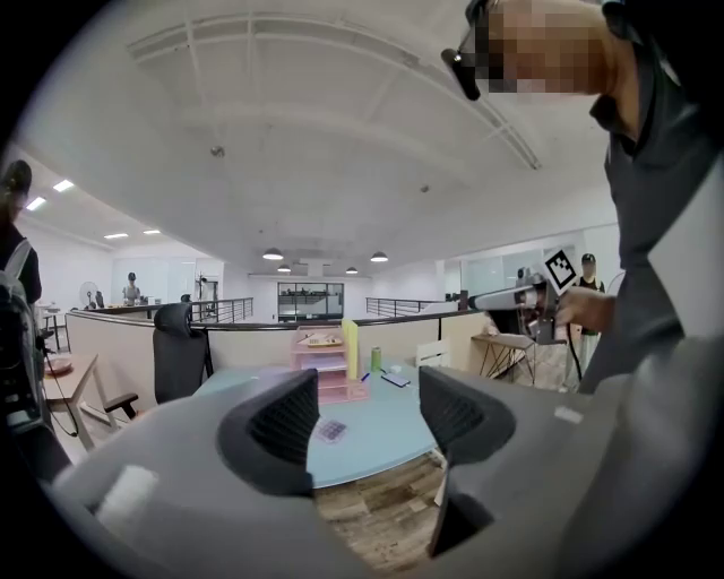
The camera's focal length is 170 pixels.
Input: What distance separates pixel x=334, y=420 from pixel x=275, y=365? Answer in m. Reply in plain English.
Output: Close to 0.6 m.
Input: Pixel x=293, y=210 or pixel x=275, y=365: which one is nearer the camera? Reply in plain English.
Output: Pixel x=275, y=365.
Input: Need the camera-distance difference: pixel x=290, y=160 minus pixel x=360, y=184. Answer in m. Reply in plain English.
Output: -0.9 m.
